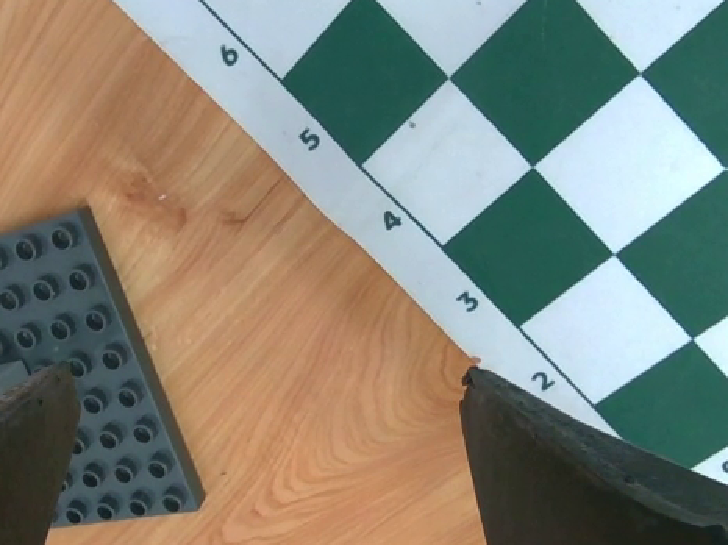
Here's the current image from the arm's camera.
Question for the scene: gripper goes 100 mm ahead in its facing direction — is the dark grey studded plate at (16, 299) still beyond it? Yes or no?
No.
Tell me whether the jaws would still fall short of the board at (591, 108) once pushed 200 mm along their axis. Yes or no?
No.
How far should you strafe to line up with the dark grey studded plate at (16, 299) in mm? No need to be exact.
95 left
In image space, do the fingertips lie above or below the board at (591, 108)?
Below.
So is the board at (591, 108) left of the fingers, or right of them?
right
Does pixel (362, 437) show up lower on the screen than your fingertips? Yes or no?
Yes.
